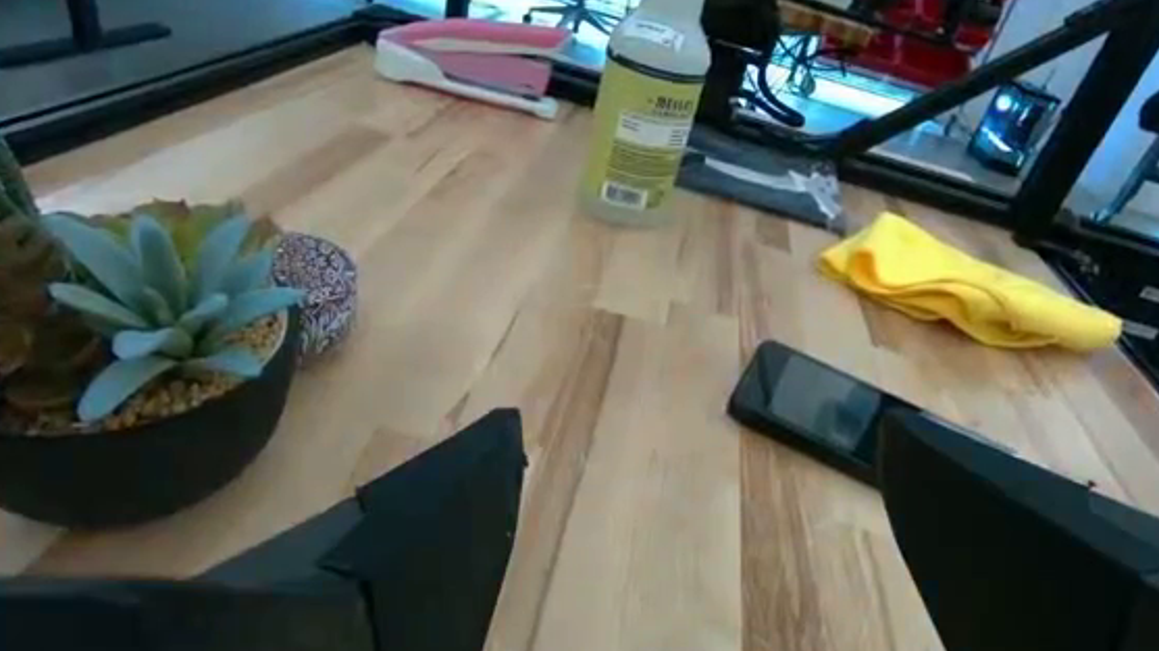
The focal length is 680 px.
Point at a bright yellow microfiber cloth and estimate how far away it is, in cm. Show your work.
Position in the image: (926, 279)
Endpoints: (847, 239), (1085, 349)
Span in the image = sqrt((1085 - 847)**2 + (349 - 239)**2) = 262 px
Real span ~ 21.1 cm
Distance from the camera = focal length * real span / span in the image = 680 * 21.1 / 262 = 54.8 cm
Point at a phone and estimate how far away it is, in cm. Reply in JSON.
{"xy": [802, 402], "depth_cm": 38.7}
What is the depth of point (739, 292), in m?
0.482
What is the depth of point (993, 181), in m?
0.777
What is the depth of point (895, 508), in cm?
9.9
